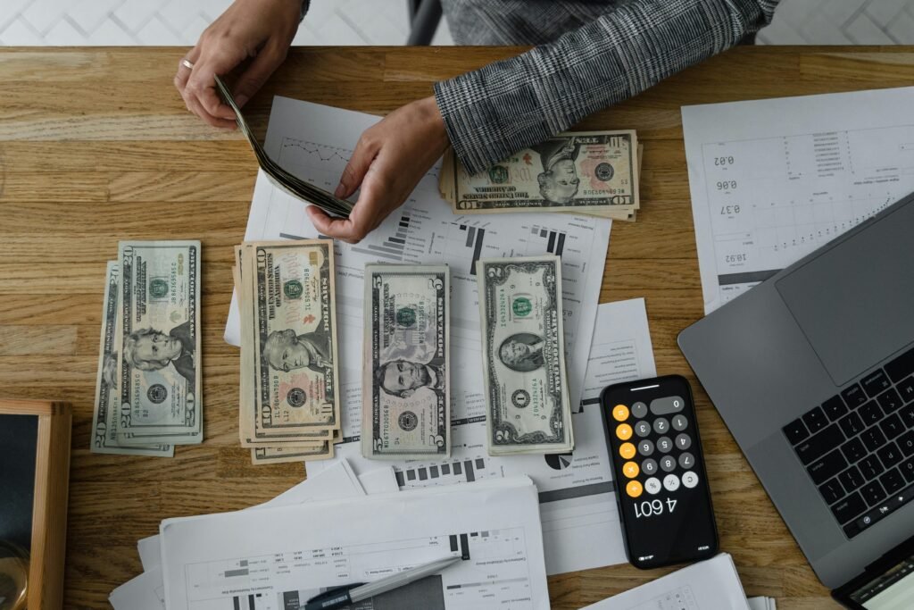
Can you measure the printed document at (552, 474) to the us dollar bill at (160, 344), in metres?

0.316

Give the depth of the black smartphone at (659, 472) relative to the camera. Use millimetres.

759

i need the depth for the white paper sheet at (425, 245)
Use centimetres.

78.3

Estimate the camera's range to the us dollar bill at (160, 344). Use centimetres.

75.9

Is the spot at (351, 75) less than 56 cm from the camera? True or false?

false

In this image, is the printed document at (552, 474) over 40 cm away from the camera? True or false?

true

